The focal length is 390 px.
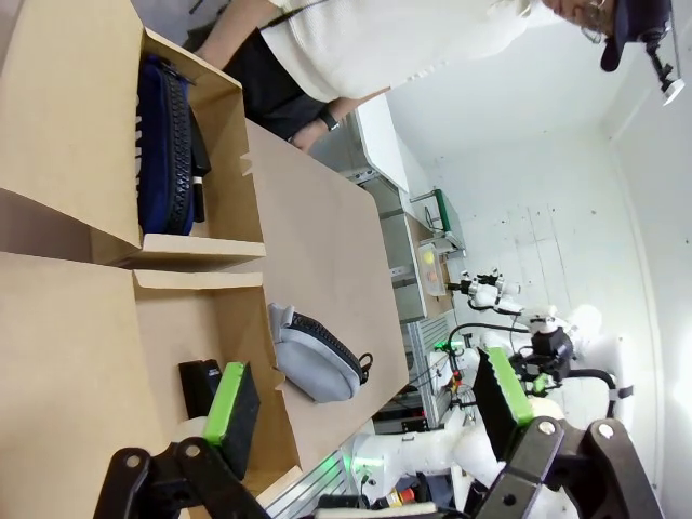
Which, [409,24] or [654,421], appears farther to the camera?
[654,421]

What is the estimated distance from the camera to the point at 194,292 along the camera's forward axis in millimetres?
446

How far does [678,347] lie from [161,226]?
3.671m

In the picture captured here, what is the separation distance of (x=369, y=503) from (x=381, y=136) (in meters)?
1.320

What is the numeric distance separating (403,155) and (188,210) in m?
2.259

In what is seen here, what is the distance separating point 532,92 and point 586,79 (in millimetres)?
474

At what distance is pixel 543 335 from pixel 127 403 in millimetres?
775

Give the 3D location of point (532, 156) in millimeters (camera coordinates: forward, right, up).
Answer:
(3236, 1715, 1001)

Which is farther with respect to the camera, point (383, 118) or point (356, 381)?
point (383, 118)

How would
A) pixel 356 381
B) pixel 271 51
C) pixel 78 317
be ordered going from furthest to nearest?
pixel 271 51 > pixel 356 381 > pixel 78 317

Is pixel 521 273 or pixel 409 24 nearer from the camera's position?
pixel 409 24

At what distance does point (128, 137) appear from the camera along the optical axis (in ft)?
0.956

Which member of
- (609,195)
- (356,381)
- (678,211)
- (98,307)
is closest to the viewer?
(98,307)

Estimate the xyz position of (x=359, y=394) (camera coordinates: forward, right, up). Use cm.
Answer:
(80.9, 2.9, -27.6)

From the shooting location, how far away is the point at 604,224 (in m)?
2.966

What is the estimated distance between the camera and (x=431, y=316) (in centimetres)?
210.6

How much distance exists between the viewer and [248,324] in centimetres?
45.4

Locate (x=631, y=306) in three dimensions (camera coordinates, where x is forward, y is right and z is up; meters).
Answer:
(2.813, 2.532, -0.365)

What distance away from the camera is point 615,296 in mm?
2887

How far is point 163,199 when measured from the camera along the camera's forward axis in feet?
1.046

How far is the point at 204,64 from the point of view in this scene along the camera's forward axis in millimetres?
403

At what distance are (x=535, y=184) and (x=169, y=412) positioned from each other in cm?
354.5

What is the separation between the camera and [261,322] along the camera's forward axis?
0.446m
